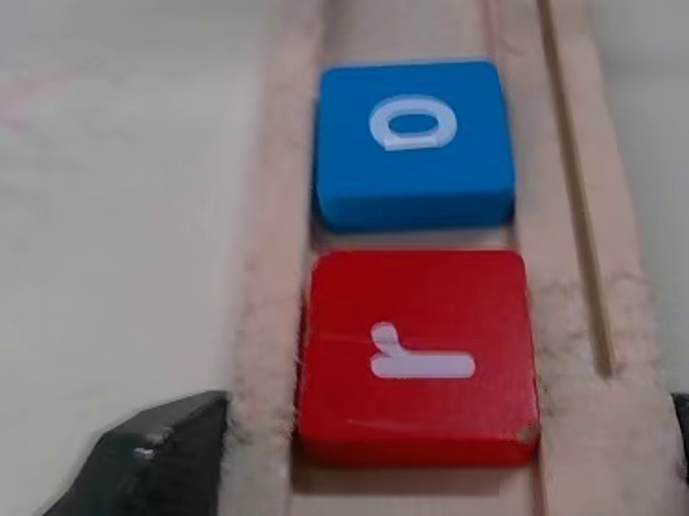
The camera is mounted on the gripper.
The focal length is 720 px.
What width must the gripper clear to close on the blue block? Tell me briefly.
Probably around 1.1 inches.

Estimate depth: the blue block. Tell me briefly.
Depth: 4.2 inches.

